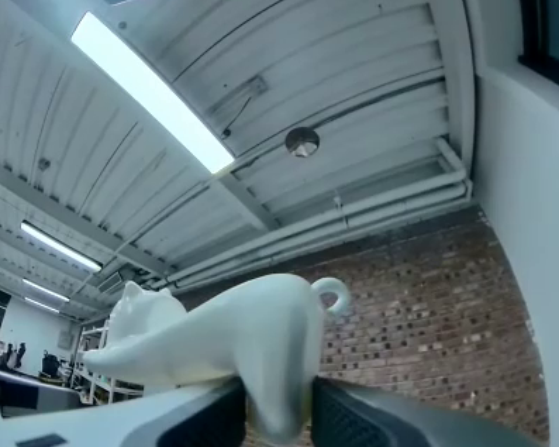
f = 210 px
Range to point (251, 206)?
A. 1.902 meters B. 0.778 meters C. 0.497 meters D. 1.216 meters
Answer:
A. 1.902 meters
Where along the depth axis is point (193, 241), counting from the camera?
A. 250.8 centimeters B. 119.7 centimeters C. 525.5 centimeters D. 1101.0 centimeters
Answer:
A. 250.8 centimeters
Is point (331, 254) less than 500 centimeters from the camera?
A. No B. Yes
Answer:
B. Yes
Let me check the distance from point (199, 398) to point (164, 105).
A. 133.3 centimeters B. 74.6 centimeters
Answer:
A. 133.3 centimeters
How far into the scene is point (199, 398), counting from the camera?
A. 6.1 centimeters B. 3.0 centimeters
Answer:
A. 6.1 centimeters
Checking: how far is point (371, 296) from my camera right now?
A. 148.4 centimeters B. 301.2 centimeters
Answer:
A. 148.4 centimeters
